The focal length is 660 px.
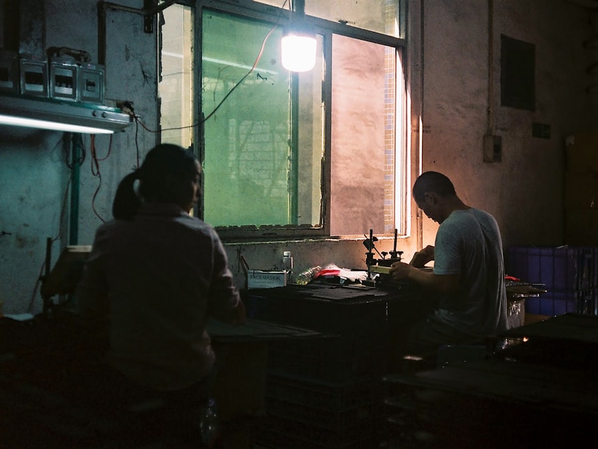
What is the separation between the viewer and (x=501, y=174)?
24.9ft

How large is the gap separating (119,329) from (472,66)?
18.7 feet

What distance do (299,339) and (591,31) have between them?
26.3ft

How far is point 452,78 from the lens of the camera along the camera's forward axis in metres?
6.96

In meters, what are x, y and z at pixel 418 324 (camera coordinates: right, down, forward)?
(0.78, 0.65, 4.33)

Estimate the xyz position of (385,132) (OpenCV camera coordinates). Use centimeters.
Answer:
(88, -93, 672)

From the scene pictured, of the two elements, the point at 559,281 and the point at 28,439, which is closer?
the point at 28,439

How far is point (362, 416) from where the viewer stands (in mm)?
4124

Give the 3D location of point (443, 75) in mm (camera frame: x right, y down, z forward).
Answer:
(1497, -1541, 6867)

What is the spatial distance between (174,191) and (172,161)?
13 centimetres

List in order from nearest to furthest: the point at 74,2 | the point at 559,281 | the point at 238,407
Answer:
the point at 238,407 → the point at 74,2 → the point at 559,281

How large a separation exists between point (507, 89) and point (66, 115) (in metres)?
5.64

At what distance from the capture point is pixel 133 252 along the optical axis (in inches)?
101

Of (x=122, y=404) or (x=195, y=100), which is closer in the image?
(x=122, y=404)

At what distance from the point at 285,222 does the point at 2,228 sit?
7.67ft

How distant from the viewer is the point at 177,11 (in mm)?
4862

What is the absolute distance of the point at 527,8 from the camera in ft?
26.5

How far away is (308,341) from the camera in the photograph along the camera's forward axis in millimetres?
4172

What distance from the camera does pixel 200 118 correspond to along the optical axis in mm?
4967

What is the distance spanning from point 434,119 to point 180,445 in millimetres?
4902

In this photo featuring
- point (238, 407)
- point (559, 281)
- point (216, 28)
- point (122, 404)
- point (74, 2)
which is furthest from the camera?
point (559, 281)

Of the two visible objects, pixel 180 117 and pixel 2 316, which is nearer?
pixel 2 316

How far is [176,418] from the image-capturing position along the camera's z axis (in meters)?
2.59
